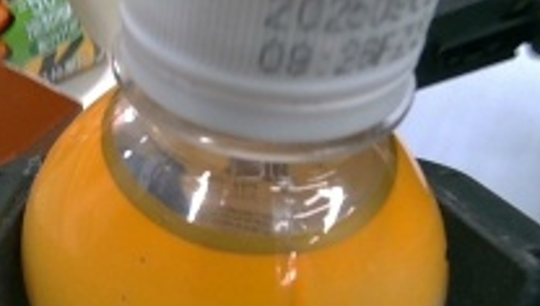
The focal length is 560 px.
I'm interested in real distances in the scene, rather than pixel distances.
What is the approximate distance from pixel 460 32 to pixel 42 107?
0.481ft

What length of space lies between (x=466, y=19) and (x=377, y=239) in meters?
0.109

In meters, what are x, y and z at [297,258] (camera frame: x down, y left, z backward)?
(0.012, -0.003, -0.063)

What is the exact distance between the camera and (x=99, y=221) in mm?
65

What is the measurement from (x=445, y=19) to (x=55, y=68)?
0.638ft

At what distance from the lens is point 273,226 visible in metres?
0.063

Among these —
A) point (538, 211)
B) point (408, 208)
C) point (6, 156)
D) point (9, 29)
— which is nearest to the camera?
point (408, 208)

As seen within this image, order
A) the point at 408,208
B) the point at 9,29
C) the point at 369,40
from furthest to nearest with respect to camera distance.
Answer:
the point at 9,29 → the point at 408,208 → the point at 369,40

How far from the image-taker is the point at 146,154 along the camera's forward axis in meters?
0.064

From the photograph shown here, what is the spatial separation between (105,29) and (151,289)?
279 mm

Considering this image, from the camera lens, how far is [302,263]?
0.063m

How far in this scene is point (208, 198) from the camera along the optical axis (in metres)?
0.062

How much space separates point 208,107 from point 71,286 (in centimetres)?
2.9

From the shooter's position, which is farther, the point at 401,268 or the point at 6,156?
the point at 6,156

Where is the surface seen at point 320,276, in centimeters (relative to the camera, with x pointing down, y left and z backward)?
(1.4, -0.5, -6.4)

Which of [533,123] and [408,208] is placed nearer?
[408,208]

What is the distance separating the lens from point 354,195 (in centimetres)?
6.8

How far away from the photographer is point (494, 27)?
0.163 meters

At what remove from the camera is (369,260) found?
68 mm

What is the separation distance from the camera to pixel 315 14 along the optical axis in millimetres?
51

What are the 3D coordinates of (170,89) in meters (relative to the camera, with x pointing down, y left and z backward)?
(-0.007, 0.010, -0.057)

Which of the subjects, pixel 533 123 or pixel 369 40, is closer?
pixel 369 40
